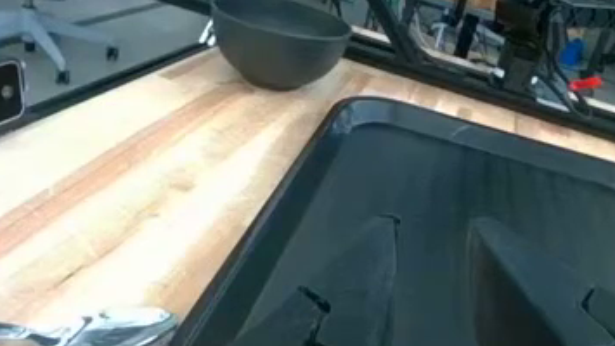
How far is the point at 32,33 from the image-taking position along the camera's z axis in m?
2.502

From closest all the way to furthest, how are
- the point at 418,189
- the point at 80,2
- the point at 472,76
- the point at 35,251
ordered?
the point at 35,251
the point at 418,189
the point at 472,76
the point at 80,2

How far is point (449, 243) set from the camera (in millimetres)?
416

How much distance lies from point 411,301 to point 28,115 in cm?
31.9

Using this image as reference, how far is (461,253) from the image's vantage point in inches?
16.02

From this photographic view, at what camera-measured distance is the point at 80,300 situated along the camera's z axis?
314 millimetres

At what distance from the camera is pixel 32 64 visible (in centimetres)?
248.3

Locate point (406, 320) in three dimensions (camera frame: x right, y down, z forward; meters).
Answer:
(0.060, 0.088, 0.335)

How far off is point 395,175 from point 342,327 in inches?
17.17

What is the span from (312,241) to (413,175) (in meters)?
0.150

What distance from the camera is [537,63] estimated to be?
0.689m

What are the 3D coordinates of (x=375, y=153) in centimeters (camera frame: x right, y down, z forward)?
(6.4, -1.9, 52.7)

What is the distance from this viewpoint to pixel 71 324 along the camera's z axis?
0.297 meters

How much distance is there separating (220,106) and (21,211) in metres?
0.227

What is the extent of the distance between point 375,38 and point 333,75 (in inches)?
5.31

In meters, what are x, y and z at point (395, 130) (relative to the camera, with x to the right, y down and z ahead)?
(0.093, -0.044, 0.580)

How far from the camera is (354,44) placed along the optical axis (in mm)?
776

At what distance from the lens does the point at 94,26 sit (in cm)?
303.4

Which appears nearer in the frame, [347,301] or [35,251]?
[347,301]

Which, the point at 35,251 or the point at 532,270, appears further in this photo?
the point at 35,251

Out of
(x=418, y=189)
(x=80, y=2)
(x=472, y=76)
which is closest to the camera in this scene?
(x=418, y=189)

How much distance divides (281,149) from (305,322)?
0.436 metres
